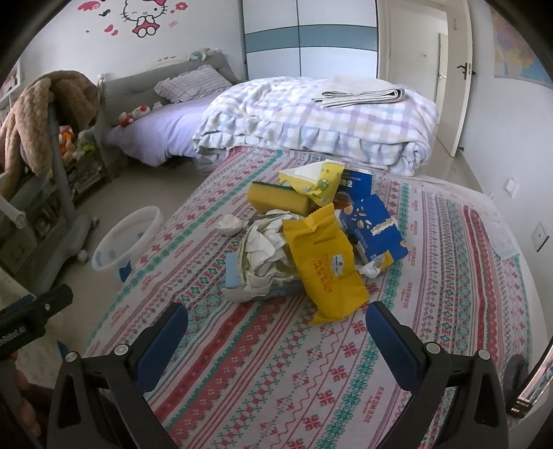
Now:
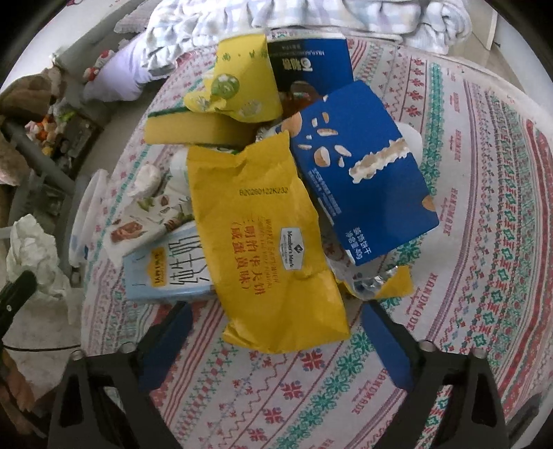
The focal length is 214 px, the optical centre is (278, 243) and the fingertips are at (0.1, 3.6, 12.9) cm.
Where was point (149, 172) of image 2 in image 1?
[233, 219]
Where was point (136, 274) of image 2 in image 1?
[240, 281]
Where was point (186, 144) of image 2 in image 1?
[284, 208]
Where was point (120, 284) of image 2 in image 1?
[187, 290]
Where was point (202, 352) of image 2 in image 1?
[280, 333]
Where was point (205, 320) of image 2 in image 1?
[284, 311]
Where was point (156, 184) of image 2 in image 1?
[239, 228]
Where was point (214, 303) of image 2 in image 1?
[292, 299]
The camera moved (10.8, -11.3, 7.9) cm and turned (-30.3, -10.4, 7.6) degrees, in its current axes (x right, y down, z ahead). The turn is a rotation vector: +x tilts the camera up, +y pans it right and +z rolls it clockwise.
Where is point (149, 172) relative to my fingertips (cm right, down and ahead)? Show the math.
In image 1: (233, 219)
Lens distortion: too large to triangulate
Depth by eye: about 18.5 cm
Right of the camera: about -13.4 cm
Down from the camera: about -7.4 cm
Offset = (right, down, depth) - fingertips = (-13.4, -7.4, 18.5) - (0.1, 3.6, 12.9) = (-13.5, -11.0, 5.6) cm
Would the fingertips close on that exact spot? no
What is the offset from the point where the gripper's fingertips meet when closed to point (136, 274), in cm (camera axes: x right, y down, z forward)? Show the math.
In image 1: (240, 281)
Lens distortion: too large to triangulate
Depth by eye: about 13.6 cm
Right of the camera: about -10.8 cm
Down from the camera: about 2.4 cm
Offset = (right, down, depth) - fingertips = (-10.8, 2.4, 13.6) - (0.1, 3.6, 12.9) = (-10.9, -1.2, 0.7) cm
Would the fingertips close on that exact spot? no
